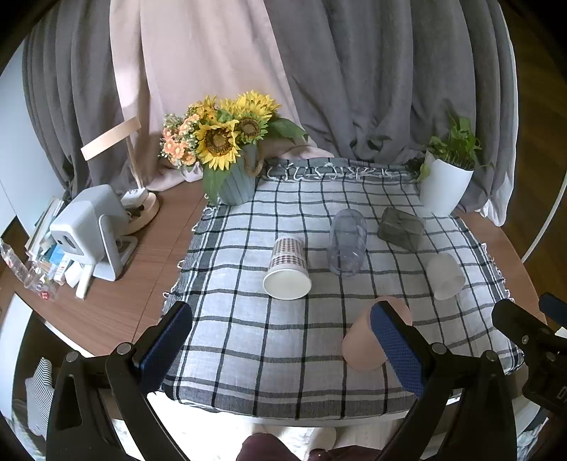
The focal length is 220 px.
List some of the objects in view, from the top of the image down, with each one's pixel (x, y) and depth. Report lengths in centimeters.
sunflower bouquet: [213, 133], 35.1 cm
green potted plant: [448, 167], 37.1 cm
gray flower vase: [238, 187], 50.9 cm
white plant pot: [441, 192], 43.0 cm
wooden desk lamp: [141, 196], 55.3 cm
clear plastic cup: [346, 249], 33.5 cm
checkered paper cup: [287, 277], 31.8 cm
white cup: [446, 278], 27.7 cm
pink cup: [361, 350], 22.9 cm

